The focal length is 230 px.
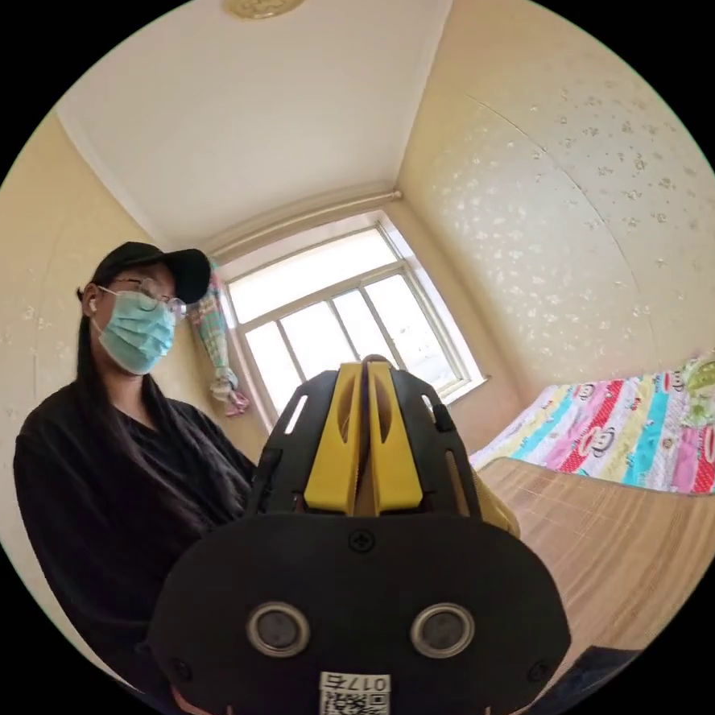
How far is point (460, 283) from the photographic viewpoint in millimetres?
1970

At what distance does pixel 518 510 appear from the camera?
1.788 ft

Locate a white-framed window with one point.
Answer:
(345, 311)

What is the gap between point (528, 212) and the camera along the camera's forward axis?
101.1 cm

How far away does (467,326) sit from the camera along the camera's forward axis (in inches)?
74.32

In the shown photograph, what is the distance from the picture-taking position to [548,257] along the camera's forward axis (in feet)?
3.409
